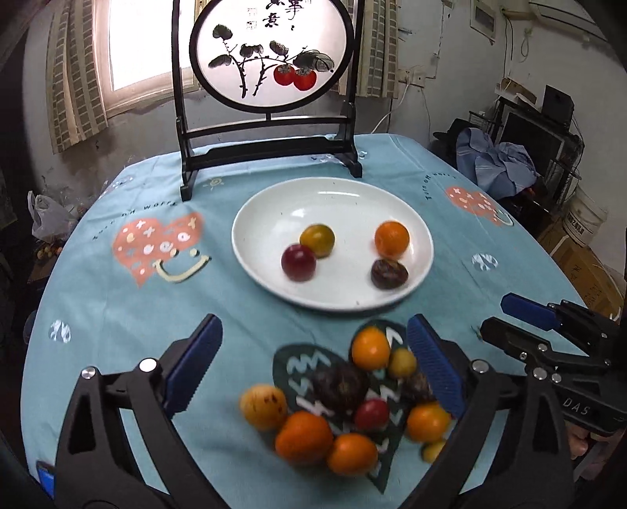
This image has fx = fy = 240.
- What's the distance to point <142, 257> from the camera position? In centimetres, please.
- Around 26.8 centimetres
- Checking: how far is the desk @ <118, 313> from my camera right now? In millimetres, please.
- Around 204 millimetres
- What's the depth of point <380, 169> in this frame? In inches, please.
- Around 19.4 inches
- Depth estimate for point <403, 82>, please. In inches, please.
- Around 37.2 inches
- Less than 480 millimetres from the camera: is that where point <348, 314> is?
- Yes
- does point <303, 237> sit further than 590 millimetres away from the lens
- No
